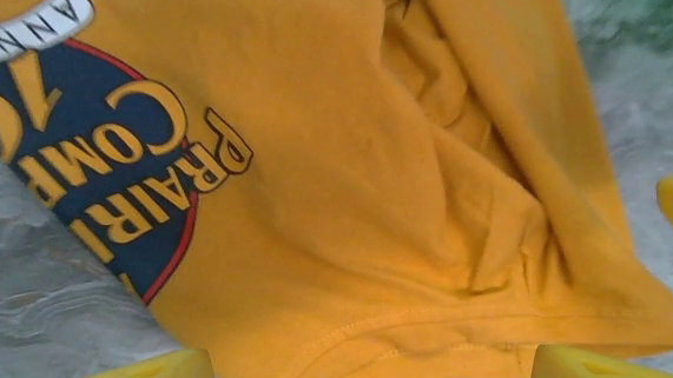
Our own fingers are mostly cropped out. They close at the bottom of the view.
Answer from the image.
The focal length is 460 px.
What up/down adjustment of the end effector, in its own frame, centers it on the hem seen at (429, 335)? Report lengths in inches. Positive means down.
3.5

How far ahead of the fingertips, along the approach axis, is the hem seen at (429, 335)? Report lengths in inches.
4.3

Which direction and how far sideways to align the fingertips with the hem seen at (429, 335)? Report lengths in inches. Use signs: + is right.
1.2

